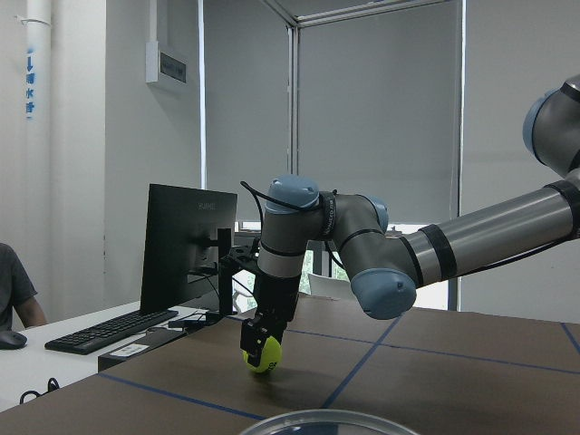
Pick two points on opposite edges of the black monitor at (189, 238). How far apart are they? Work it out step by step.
Real size: about 31.7 cm
Opposite edges: (184, 303), (193, 188)
Size in the image = sqrt((193 - 184)^2 + (303 - 188)^2) = 115 px
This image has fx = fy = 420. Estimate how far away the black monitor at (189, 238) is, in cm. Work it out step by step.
Distance from the camera = focal length * real size / size in the image = 420 * 31.7 / 115 = 115.8 cm
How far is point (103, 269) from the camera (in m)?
2.217
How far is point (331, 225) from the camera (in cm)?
62.0
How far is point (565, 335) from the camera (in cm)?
99.3
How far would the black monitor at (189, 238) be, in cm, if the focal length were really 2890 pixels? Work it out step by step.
Distance from the camera = focal length * real size / size in the image = 2890 * 31.7 / 115 = 796.6 cm
